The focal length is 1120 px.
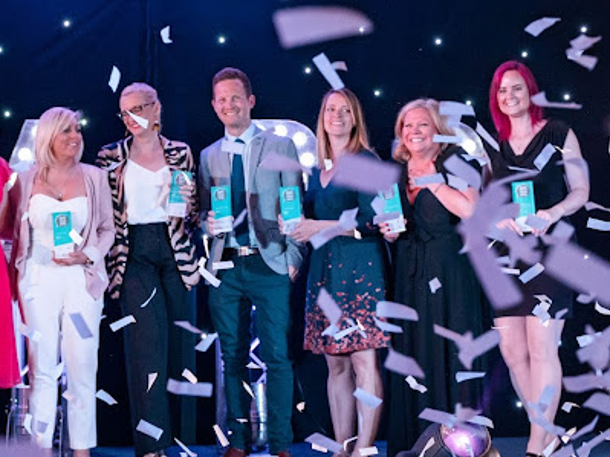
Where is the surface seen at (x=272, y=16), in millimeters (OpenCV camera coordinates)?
(-170, -1117, 5903)

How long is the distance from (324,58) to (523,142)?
1.77 metres

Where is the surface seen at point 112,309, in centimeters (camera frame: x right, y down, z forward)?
(-99, 42, 570)

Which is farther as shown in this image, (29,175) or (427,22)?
(427,22)

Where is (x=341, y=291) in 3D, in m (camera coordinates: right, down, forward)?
(0.15, 0.26, 4.59)

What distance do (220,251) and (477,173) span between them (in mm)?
1103

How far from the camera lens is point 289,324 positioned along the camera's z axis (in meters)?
4.76

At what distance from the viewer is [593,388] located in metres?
6.08

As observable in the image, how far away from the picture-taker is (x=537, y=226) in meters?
4.25

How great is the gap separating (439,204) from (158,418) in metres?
1.46

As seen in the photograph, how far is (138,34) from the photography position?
18.9ft

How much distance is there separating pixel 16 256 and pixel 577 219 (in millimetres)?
3019

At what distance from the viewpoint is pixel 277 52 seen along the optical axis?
590 cm

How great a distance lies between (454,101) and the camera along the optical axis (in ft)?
19.7

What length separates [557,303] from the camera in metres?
4.32

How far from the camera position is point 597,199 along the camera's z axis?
6.10 meters

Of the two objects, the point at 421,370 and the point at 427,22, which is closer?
the point at 421,370

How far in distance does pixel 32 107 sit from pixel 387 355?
7.34ft

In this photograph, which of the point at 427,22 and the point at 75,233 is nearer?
the point at 75,233

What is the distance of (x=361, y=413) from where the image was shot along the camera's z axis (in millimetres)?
4642

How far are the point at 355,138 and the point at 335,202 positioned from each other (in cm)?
28
